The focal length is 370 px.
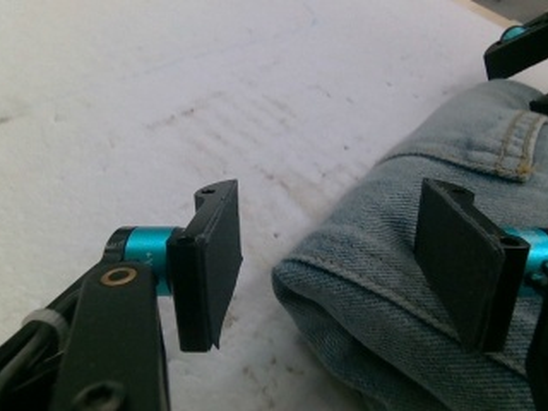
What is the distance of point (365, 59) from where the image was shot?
25.9 centimetres

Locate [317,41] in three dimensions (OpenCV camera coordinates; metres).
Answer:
(0.031, -0.116, 0.261)

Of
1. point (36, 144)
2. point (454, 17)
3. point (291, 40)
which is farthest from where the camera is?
point (454, 17)

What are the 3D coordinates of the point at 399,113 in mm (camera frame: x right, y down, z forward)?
(77, -56, 222)

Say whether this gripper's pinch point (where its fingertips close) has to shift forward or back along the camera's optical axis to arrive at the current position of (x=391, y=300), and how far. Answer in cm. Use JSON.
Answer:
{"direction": "back", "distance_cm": 1.9}

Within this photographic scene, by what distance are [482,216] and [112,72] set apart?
0.613 feet

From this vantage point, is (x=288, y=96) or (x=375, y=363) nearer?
(x=375, y=363)

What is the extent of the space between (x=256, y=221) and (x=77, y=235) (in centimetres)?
6.3

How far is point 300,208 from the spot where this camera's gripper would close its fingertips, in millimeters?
46

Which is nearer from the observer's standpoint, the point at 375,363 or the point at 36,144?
the point at 375,363

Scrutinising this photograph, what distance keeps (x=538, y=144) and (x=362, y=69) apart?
0.473ft

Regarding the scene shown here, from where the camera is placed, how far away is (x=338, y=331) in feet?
0.36

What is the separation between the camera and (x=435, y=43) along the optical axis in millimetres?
301

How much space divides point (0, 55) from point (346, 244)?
0.19 m

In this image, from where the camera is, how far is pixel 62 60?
0.637 feet

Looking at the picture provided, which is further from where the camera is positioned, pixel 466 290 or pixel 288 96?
pixel 288 96

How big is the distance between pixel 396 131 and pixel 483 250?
0.15m

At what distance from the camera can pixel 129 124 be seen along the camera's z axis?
0.17 m

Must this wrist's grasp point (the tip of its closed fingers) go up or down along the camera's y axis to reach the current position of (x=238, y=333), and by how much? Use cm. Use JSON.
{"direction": "down", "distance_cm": 3.3}

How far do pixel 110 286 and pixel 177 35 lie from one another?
206 mm

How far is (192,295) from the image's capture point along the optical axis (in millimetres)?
76

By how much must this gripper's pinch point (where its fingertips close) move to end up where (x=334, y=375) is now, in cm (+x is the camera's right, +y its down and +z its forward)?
(0.3, 4.6, 0.3)

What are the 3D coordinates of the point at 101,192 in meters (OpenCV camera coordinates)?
(-0.065, -0.005, 0.146)

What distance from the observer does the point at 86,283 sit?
2.60 inches

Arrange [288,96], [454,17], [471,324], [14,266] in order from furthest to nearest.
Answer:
1. [454,17]
2. [288,96]
3. [14,266]
4. [471,324]

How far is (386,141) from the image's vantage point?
7.91 inches

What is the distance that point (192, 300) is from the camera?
2.99 inches
